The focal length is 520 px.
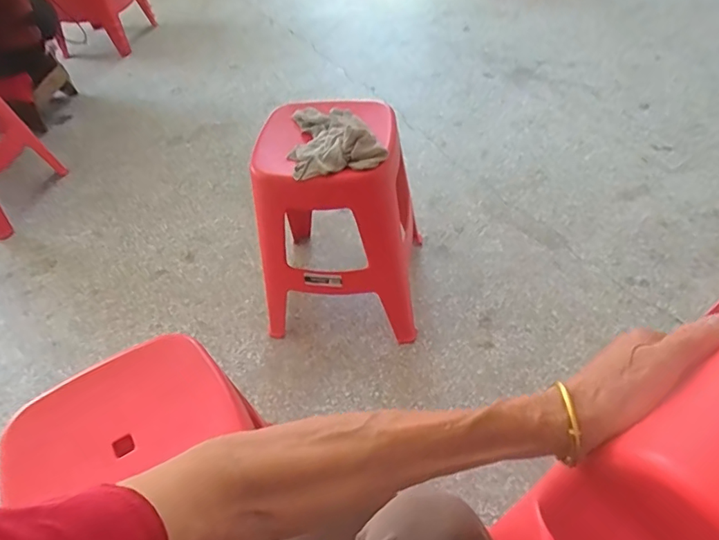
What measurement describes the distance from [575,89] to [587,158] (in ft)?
1.484

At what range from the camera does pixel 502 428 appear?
32.7cm

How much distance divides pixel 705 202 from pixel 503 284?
71.5 centimetres

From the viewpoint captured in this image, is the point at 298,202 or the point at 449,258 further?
the point at 449,258

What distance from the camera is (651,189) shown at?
1.659m

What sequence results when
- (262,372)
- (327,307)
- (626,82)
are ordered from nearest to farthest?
(262,372) → (327,307) → (626,82)

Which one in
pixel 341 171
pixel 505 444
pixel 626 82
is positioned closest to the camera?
pixel 505 444

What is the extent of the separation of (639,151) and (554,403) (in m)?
1.787

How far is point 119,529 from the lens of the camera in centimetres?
24.3

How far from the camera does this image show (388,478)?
0.327 m

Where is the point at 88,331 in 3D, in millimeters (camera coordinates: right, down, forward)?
(-795, 179, 1522)

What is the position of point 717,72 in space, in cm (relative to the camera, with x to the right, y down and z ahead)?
(148.4, -81.7, 215.0)

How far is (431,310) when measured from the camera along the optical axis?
139.9 centimetres

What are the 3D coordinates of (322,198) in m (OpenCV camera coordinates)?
(-0.075, -0.144, 1.049)

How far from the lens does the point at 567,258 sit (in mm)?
1478

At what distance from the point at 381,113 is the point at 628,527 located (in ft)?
3.250

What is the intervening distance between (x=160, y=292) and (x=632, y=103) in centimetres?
186.4

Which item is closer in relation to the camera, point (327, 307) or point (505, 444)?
point (505, 444)

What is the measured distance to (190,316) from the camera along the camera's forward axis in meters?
1.496

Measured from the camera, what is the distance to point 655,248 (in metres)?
1.482

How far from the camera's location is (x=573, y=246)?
4.960 ft

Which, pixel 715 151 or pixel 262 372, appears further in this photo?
pixel 715 151

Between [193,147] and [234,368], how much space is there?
1.203 meters
